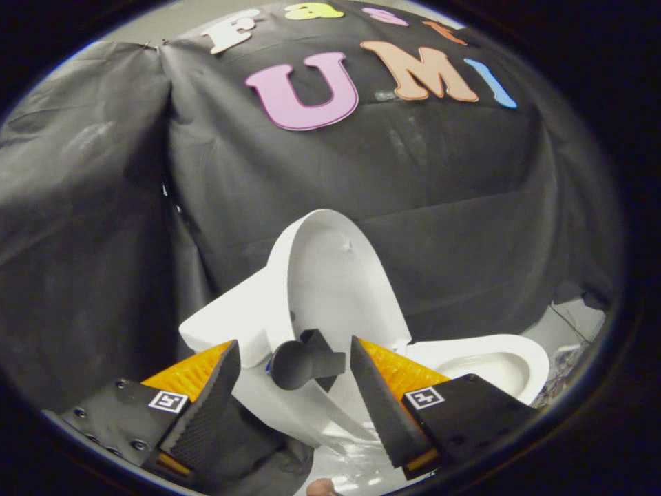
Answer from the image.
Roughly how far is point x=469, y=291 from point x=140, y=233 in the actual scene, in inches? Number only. 38.4
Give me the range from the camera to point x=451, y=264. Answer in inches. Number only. 25.1
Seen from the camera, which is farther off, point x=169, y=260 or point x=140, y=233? point x=169, y=260
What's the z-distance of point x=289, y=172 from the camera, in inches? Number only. 22.4
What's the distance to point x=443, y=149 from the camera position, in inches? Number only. 21.4
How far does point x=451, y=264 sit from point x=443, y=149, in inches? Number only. 15.7
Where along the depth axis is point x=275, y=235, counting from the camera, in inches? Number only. 24.2
